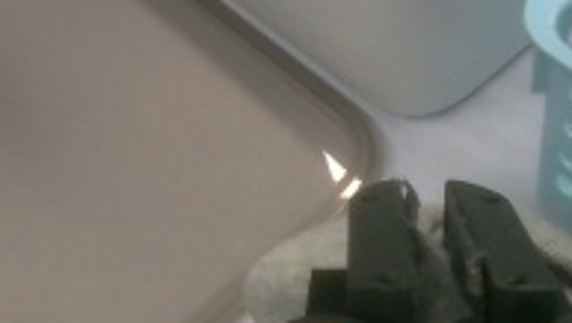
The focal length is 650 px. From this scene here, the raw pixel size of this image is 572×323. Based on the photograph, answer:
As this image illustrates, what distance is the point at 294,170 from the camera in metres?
0.256

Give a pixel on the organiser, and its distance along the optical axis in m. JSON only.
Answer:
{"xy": [434, 42], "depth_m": 0.217}

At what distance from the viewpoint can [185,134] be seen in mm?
278

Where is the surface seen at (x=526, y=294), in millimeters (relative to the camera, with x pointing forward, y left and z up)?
(72, -28, -16)

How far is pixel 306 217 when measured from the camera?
243 millimetres

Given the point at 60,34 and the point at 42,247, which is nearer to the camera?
the point at 42,247

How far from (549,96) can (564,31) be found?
0.018 meters

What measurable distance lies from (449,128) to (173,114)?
118mm

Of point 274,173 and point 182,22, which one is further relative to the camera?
point 182,22

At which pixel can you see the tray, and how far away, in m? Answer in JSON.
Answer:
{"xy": [31, 176], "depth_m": 0.284}

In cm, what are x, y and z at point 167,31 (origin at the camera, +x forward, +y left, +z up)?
(31.7, 5.5, 6.1)

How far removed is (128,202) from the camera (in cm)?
26.5

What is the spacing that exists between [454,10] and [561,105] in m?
0.052

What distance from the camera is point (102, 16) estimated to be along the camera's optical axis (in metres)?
0.333

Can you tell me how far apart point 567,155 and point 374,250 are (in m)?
0.130

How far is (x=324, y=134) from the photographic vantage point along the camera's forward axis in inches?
10.33

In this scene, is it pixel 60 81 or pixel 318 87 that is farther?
pixel 60 81

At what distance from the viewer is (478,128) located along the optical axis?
9.78 inches

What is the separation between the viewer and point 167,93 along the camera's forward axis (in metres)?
0.294
